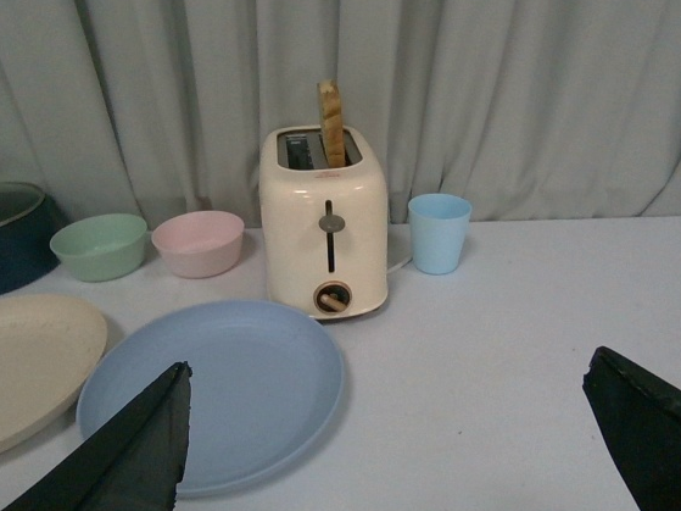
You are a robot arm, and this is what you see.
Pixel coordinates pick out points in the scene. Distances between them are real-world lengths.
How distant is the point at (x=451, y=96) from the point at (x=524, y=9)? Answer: Roughly 5.0 in.
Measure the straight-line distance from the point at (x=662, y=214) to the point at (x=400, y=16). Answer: Roughly 20.1 in.
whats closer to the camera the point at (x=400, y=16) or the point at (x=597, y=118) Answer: The point at (x=400, y=16).
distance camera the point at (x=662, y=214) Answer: Roughly 29.4 in.
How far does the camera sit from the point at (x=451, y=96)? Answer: Roughly 24.4 in.
